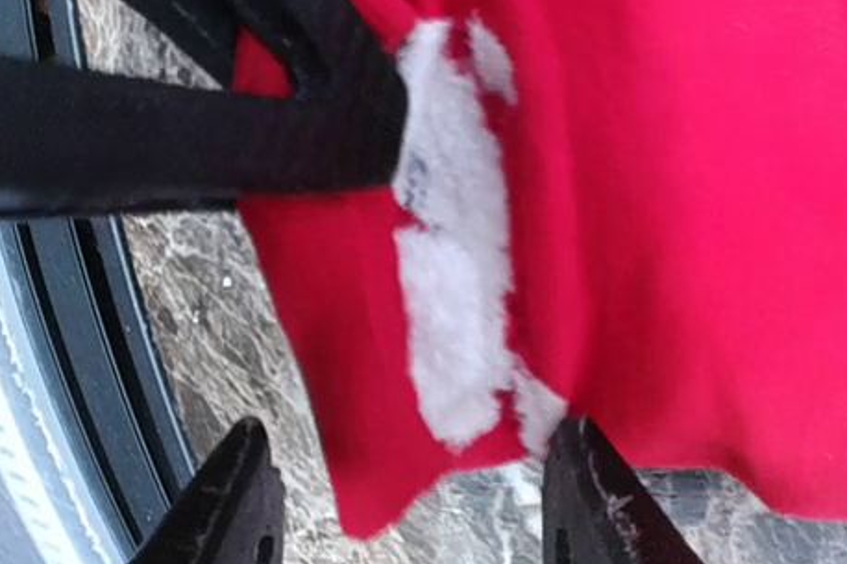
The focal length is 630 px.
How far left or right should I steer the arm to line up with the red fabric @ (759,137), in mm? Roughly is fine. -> right: 40 mm
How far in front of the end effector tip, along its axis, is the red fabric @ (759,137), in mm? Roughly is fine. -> about 13 mm
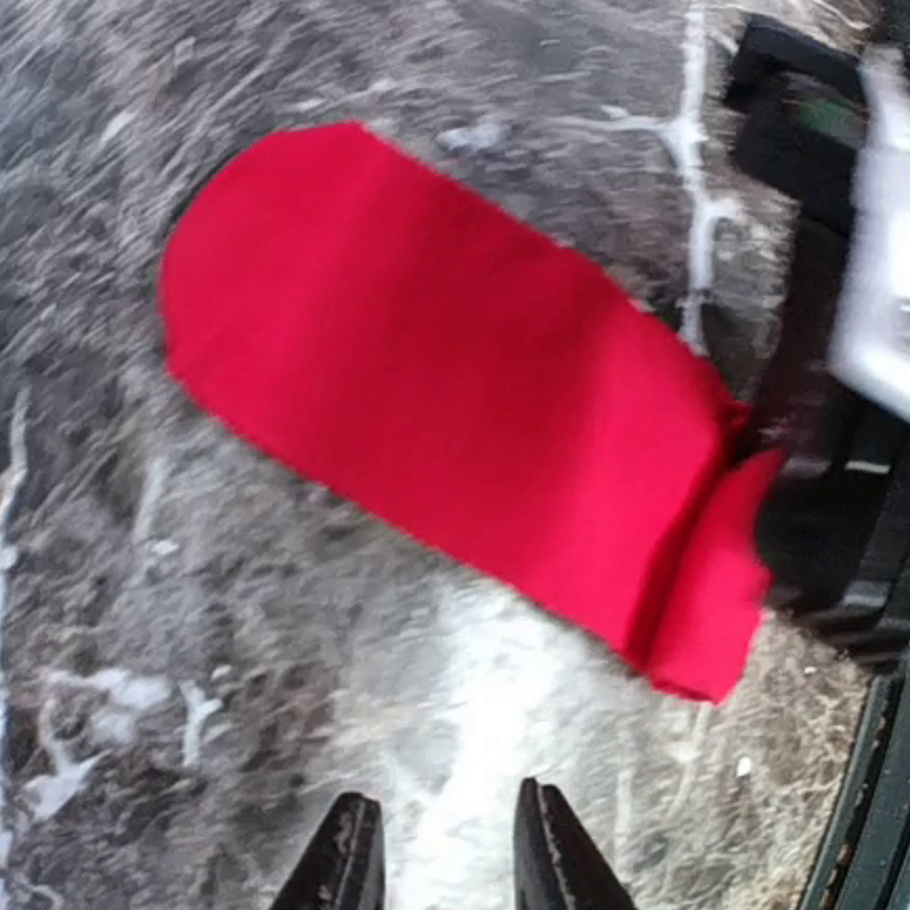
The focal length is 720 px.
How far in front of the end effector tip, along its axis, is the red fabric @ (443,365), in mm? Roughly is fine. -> about 92 mm
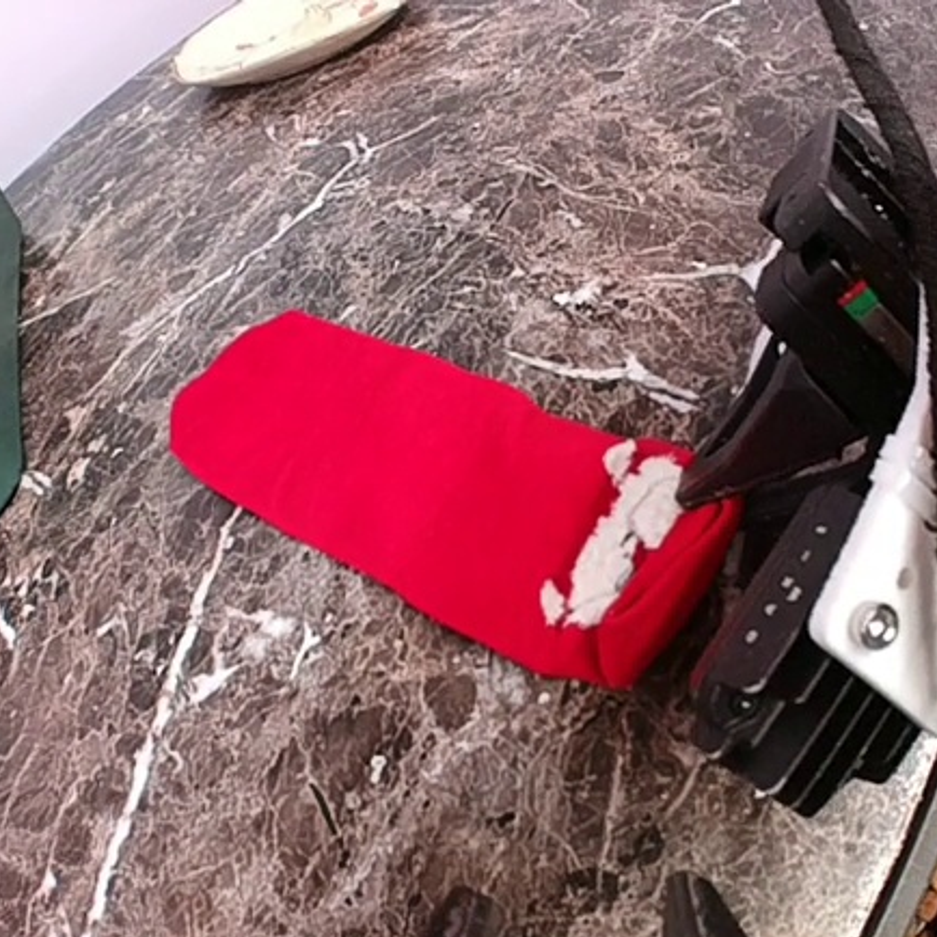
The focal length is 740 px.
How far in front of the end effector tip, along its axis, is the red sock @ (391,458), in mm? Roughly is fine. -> about 165 mm
